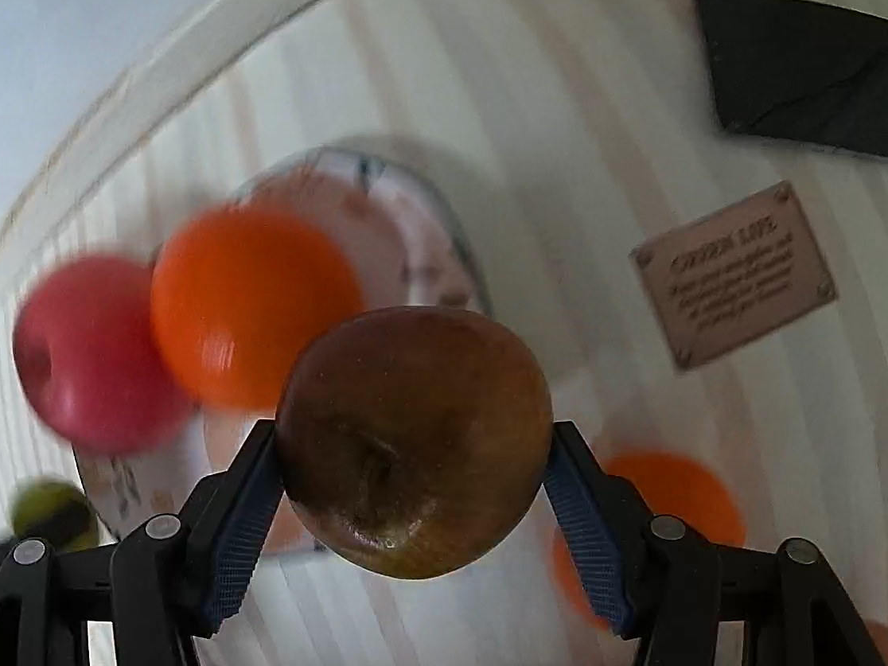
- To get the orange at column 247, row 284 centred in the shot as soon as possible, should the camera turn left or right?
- Left
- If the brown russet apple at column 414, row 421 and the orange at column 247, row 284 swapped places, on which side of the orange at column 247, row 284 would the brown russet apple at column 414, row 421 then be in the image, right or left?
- Left
